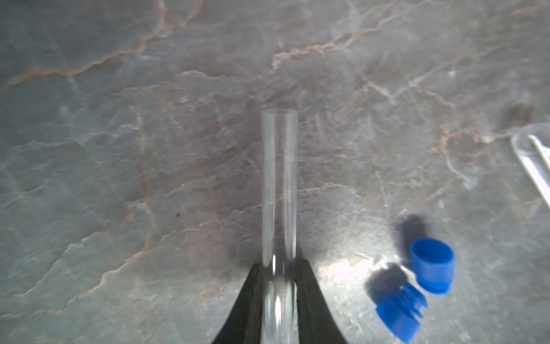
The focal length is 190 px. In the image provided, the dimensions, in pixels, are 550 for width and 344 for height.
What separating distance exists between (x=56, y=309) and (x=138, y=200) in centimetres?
7.9

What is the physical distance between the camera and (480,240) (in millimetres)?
92

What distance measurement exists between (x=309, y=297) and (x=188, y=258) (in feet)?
0.209

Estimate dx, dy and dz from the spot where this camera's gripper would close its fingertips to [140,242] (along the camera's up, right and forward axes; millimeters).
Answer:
(15, -69, 2)

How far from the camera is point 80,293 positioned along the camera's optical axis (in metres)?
0.103

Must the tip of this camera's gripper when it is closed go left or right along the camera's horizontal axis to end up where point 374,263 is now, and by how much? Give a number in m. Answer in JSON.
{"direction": "right", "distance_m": 0.048}

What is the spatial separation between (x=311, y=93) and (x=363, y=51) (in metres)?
0.026

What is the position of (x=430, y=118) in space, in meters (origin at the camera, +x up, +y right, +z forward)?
(0.020, 0.067, 0.084)

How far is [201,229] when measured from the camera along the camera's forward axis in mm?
95

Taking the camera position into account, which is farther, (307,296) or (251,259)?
(251,259)

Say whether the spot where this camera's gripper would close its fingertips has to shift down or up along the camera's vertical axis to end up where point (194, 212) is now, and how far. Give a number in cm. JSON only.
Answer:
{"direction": "up", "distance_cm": 2.9}

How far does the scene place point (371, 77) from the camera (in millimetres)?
82

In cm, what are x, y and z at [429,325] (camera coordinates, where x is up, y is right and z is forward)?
(-7.8, 8.0, 10.1)

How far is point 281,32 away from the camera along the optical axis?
8.0 cm

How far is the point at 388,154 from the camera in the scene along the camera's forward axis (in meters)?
0.087

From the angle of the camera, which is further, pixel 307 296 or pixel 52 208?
pixel 52 208

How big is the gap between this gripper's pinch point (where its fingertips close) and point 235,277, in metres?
0.022

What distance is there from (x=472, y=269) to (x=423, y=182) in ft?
0.166

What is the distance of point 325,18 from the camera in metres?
0.079

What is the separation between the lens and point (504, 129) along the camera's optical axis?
8.4 cm

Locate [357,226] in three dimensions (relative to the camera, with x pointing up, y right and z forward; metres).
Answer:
(-0.027, 0.038, 0.093)

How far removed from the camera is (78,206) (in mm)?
95
